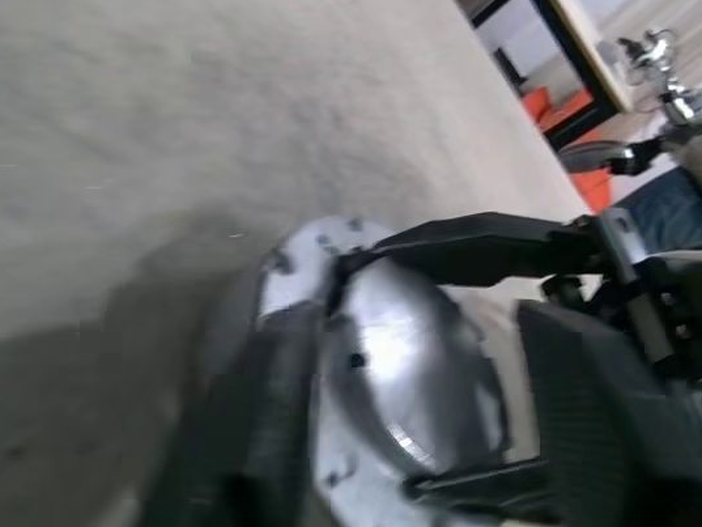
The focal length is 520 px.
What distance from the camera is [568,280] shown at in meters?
0.16

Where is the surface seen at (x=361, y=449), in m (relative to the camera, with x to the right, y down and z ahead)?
(0.002, 0.038, 0.103)

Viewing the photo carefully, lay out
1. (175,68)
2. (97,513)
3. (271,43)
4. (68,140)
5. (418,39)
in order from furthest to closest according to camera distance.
(418,39), (271,43), (175,68), (68,140), (97,513)

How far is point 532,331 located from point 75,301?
9.2 cm

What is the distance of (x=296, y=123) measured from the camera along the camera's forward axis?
0.622 ft

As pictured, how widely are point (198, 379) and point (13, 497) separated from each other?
0.04 meters

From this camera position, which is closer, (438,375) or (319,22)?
(438,375)

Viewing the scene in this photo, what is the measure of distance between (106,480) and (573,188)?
0.47 meters

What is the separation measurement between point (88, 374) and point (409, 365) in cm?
6.8

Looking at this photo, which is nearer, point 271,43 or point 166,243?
point 166,243

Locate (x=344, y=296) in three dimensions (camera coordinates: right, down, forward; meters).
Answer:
(-0.001, 0.008, 0.121)

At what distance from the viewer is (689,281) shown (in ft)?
0.44

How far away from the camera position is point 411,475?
0.11 meters

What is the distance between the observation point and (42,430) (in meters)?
0.09

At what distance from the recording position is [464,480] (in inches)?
4.08

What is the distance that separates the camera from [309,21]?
23.9 cm

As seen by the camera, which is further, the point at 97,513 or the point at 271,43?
the point at 271,43

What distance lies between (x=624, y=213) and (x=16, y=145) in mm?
157

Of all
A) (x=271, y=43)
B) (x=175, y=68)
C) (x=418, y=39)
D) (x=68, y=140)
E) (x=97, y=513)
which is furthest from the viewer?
(x=418, y=39)

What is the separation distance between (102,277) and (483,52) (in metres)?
0.43

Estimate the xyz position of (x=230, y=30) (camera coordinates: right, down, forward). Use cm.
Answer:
(-4.4, -8.5, 18.7)

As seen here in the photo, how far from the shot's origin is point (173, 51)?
15.7 cm

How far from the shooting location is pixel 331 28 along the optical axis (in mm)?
253
